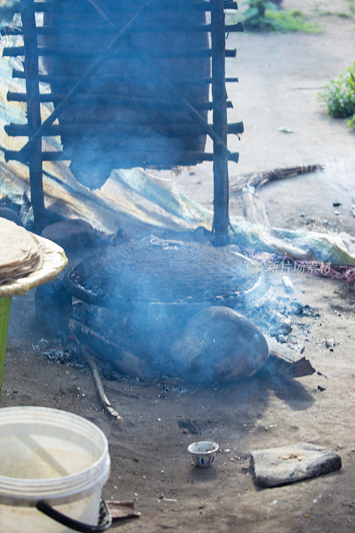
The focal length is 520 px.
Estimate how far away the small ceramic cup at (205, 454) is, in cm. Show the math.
Edge pixels: (187, 448), (218, 448)
Real size ≈ 18.6 cm
Size in pixels = 218 − 187 = 31 px
Depth = focal length × real size / size in pixels = 520 × 18.6 / 31 = 312.0 cm
